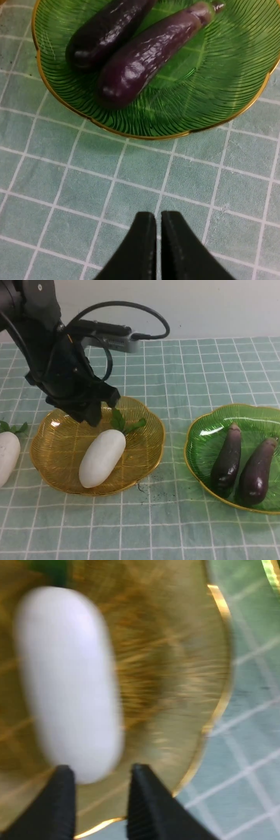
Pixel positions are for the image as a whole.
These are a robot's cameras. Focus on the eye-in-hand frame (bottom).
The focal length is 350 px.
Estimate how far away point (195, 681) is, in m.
0.25
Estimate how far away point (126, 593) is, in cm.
24.3
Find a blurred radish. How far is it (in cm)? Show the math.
Pixel: (70, 680)
Opposite edges: (50, 586), (91, 783)
Span in pixels = √((91 - 50)² + (783 - 586)²) = 201 px
Real span ≈ 12.5 cm
Distance = focal length · real span / span in pixels = 350 · 12.5 / 201 = 21.8 cm
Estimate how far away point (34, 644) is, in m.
0.21
